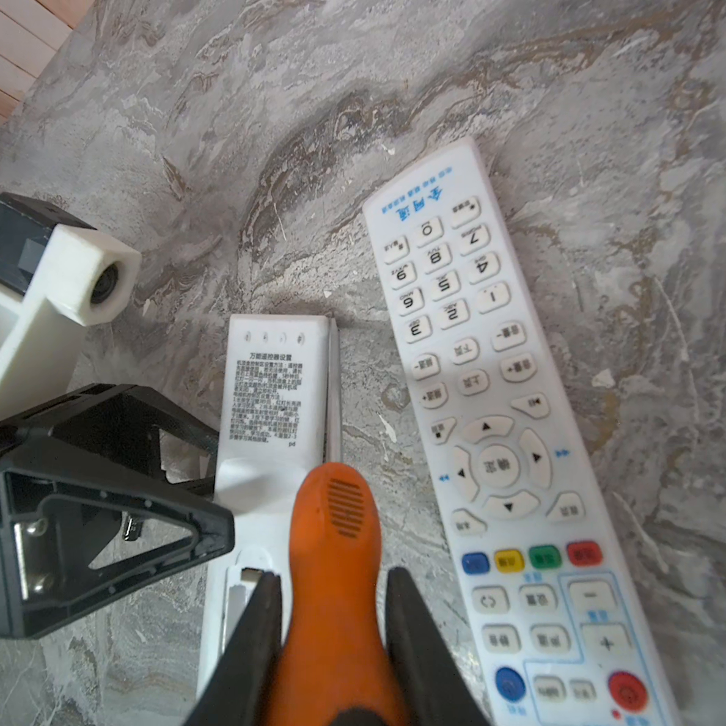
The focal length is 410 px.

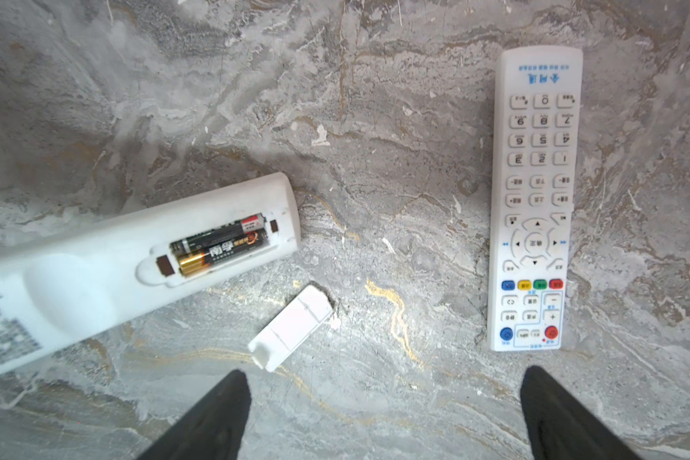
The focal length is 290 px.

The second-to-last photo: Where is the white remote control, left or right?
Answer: Right.
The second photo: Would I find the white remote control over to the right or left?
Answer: Right.
